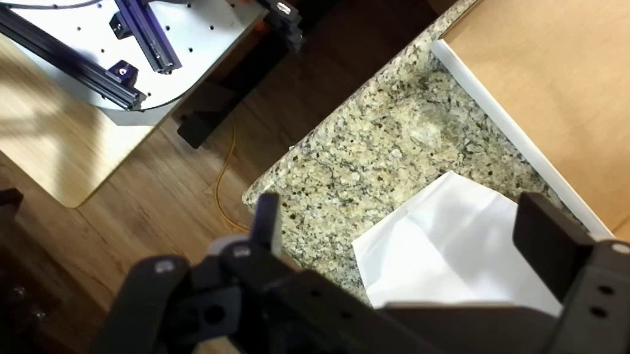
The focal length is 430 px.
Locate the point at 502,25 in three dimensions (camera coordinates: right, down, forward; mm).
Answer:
(214, -174, 491)

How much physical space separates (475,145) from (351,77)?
2.843ft

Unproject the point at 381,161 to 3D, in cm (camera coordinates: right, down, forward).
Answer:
(7.9, -1.8, 51.1)

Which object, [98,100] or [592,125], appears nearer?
[592,125]

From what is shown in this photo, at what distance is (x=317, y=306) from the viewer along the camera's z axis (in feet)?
0.287

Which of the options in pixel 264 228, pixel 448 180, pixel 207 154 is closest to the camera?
pixel 264 228

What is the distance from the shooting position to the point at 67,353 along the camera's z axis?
1455 millimetres

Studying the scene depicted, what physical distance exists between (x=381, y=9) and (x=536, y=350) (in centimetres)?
134.4

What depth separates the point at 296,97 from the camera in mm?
1340

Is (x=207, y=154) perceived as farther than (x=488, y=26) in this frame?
Yes

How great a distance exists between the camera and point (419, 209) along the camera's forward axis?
17.62 inches

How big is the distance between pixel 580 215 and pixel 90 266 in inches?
55.25

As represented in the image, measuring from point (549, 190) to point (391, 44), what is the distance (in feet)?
2.974

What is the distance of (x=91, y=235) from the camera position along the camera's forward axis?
4.624ft

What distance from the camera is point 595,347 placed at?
0.073 m

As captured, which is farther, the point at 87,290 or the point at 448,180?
the point at 87,290

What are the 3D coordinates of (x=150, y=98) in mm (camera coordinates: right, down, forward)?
(-217, -104, 574)

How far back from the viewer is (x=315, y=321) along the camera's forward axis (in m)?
0.084

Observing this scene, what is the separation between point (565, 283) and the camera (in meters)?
0.129

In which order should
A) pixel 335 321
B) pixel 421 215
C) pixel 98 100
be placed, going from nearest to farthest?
pixel 335 321 → pixel 421 215 → pixel 98 100

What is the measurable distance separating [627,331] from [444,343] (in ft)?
0.108

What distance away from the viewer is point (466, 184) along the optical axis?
17.09 inches

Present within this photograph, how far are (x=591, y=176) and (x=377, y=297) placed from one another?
1.092 feet
